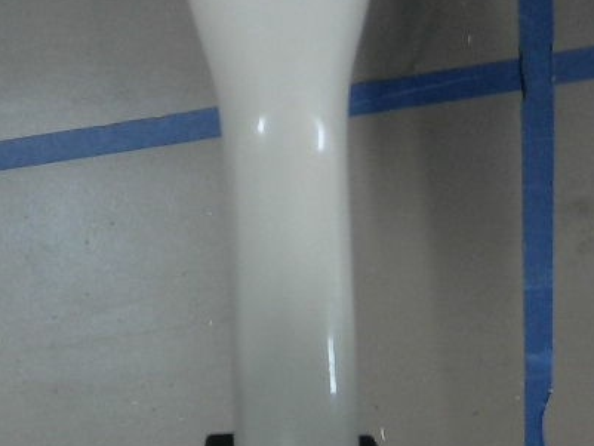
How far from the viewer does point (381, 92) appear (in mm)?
218

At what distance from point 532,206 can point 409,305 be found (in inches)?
2.08

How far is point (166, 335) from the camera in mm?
250

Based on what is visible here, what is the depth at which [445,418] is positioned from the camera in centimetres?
26.6

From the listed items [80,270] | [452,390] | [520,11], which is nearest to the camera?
[520,11]

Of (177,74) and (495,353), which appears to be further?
(495,353)

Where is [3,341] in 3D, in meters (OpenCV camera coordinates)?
(-0.110, 0.044, 0.249)

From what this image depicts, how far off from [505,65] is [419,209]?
52 millimetres

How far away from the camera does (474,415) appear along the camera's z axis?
0.870ft

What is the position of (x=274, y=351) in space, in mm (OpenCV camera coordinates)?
(-4, 23, 123)

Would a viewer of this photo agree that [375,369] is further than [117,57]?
Yes

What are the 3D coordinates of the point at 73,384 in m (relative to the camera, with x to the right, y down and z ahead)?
(-0.086, 0.062, 0.257)

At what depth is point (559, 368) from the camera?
258mm

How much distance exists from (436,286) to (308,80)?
0.140 m

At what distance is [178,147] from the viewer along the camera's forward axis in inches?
8.79

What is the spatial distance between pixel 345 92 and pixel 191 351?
6.00 inches

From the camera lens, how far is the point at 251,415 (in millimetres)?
126

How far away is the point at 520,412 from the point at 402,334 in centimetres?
5.7

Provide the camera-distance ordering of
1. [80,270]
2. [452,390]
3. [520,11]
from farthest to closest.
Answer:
[452,390] > [80,270] > [520,11]

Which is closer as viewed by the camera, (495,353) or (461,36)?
(461,36)

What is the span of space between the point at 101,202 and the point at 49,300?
4.4cm

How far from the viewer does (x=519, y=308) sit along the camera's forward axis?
248mm

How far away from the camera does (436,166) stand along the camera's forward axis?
22.8 cm
